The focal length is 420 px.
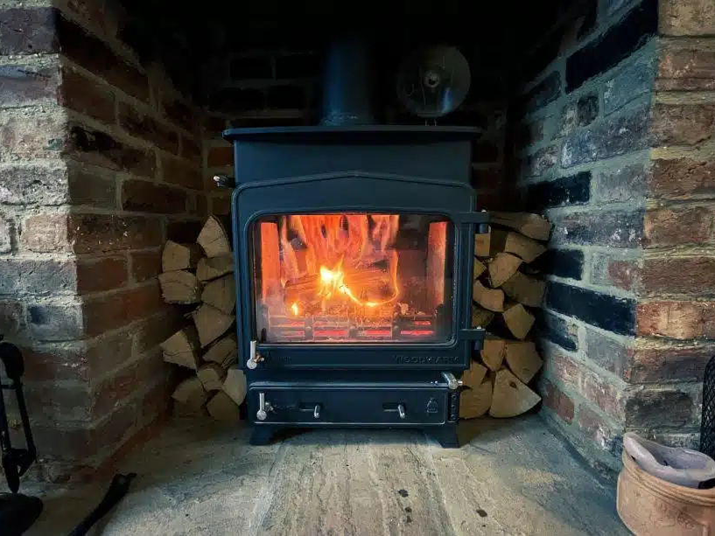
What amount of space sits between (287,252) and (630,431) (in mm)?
870

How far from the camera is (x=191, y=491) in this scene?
912mm

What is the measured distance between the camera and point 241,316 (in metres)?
1.03

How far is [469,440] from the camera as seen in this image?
1.13 m

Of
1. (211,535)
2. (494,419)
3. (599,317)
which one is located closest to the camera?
(211,535)

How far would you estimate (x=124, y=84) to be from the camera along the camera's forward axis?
3.47 ft

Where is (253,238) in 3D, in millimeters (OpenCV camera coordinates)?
(-258, -74, 1025)

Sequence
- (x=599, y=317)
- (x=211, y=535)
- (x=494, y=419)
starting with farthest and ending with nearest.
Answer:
(x=494, y=419), (x=599, y=317), (x=211, y=535)

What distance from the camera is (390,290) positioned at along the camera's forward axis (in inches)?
43.4

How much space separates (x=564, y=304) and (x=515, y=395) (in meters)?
0.32

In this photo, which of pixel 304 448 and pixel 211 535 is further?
pixel 304 448

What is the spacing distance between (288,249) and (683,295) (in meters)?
0.87

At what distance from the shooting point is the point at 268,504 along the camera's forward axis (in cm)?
87

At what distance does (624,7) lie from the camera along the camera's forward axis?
0.89 meters

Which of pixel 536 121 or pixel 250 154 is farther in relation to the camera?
pixel 536 121

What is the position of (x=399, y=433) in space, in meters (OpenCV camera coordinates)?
(0.12, 0.46, 1.15)

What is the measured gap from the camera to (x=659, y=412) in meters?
0.87

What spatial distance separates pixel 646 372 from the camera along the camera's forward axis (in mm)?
863

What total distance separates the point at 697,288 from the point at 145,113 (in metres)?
1.38

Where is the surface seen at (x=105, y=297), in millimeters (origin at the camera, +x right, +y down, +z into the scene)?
(-587, 69, 960)

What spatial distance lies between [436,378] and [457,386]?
0.06 metres

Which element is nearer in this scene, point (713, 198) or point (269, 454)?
point (713, 198)

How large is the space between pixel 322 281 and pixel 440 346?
350 millimetres
